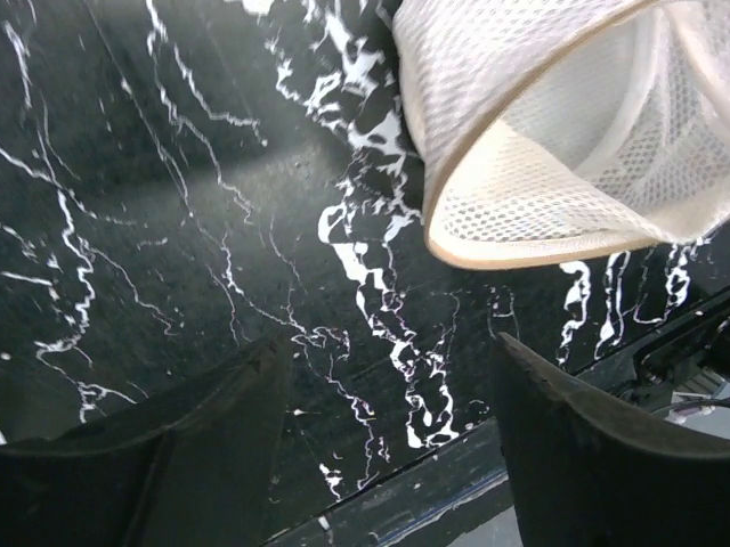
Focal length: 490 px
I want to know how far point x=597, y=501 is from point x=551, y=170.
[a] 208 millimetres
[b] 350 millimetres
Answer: [a] 208 millimetres
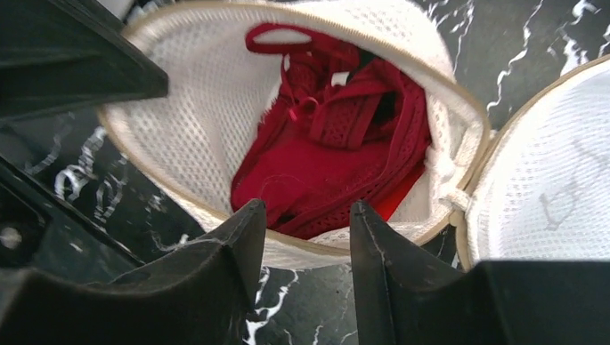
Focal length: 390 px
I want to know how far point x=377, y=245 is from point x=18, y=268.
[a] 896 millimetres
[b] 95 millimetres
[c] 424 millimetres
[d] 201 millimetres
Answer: [c] 424 millimetres
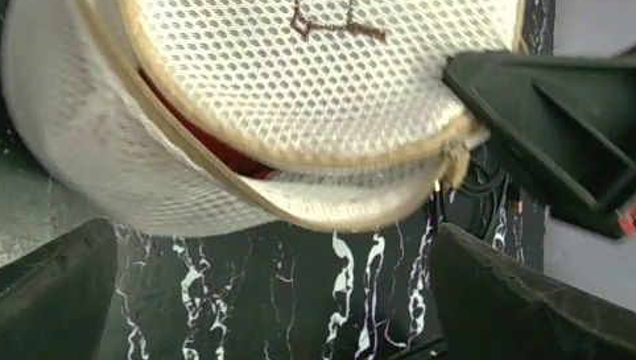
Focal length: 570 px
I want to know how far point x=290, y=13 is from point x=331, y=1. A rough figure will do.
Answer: 17 millimetres
